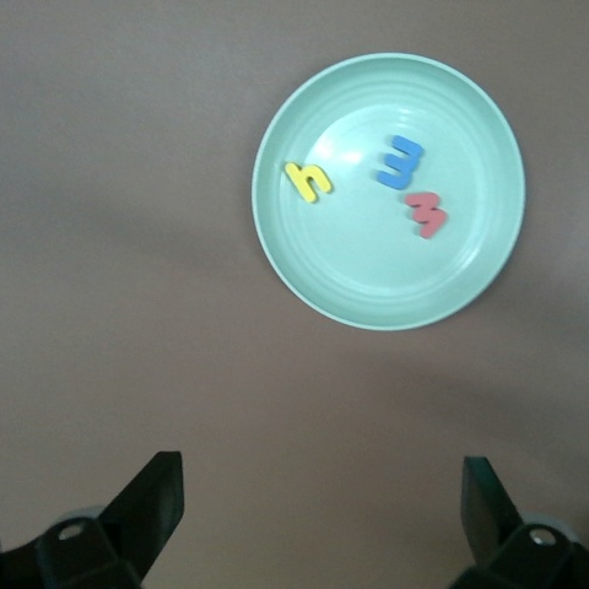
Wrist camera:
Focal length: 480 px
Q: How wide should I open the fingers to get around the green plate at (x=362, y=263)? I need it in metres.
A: 0.199m.
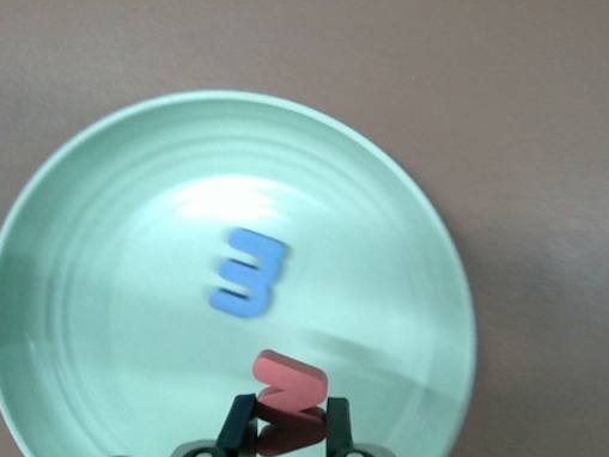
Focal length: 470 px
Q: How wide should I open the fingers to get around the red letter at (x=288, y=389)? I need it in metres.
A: 0.021m.
